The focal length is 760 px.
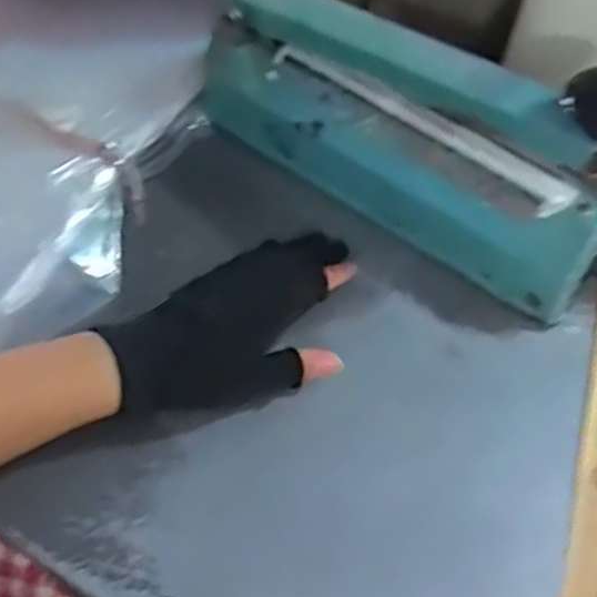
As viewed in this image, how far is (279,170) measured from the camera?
569 millimetres

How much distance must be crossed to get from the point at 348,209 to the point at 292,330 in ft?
0.382

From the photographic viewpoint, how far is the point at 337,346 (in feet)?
1.615

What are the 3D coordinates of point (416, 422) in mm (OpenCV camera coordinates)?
(76, 80, 485)

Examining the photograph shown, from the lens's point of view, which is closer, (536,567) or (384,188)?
(536,567)

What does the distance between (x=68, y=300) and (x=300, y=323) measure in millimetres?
160

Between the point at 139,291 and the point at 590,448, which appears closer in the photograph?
the point at 590,448

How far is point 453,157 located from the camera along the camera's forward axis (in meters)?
0.479

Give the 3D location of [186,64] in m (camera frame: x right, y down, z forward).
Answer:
(-0.082, -0.172, 0.566)

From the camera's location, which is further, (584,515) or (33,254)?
(33,254)

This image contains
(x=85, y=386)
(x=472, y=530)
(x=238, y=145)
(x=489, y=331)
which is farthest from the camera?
(x=238, y=145)

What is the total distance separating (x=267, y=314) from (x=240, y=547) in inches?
5.72

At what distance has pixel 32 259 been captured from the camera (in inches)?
20.33

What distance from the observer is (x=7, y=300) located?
1.676ft

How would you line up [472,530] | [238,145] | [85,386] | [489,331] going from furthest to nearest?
[238,145], [489,331], [472,530], [85,386]

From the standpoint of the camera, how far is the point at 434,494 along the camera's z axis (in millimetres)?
474

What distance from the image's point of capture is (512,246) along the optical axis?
1.561 feet

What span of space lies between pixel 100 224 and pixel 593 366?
13.66 inches

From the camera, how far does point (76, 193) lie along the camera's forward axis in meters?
0.534

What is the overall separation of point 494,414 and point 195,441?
193mm

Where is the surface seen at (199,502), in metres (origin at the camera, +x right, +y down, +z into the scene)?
(-0.061, 0.126, 0.472)

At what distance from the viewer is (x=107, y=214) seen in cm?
53.7

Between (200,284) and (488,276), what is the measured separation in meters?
0.193
